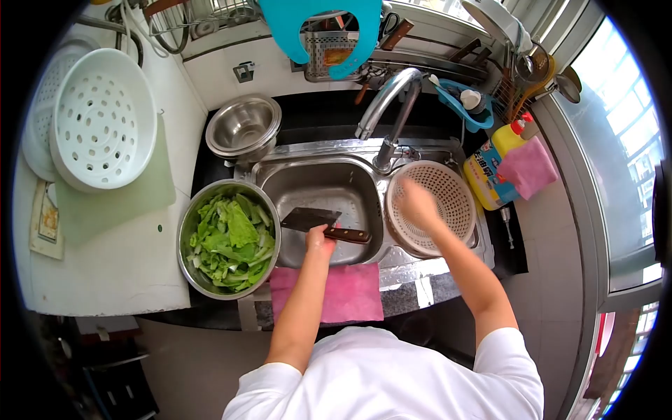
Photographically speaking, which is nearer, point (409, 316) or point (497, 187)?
point (497, 187)

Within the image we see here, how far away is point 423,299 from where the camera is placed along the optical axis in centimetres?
53.2

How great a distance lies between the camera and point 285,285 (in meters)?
0.507

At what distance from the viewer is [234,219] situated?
0.478m

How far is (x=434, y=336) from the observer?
1004 mm

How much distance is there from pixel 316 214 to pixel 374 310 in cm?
30.4

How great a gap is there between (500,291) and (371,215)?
0.508 meters

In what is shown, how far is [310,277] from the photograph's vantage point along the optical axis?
413 mm

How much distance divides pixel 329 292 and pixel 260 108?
0.531 meters

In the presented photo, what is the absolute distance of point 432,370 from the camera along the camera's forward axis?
202 mm

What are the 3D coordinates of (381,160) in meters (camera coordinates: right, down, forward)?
(0.115, -0.153, 0.601)

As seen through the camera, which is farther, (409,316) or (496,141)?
(409,316)

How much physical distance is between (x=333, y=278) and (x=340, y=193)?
12.62 inches

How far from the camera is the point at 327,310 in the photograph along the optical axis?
1.654 ft

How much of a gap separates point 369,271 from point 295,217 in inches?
10.53

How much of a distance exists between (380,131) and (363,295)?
51.2 centimetres

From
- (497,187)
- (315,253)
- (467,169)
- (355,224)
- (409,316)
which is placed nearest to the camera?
(315,253)

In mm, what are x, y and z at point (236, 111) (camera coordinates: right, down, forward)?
(-308, -298, 525)

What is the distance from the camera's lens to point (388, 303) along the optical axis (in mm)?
523

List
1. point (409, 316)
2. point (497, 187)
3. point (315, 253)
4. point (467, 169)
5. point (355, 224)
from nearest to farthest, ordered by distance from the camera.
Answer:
1. point (315, 253)
2. point (497, 187)
3. point (467, 169)
4. point (355, 224)
5. point (409, 316)

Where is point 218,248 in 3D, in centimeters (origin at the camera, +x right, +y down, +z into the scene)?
(-28.3, 8.1, 43.5)

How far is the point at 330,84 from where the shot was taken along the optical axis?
24.00 inches
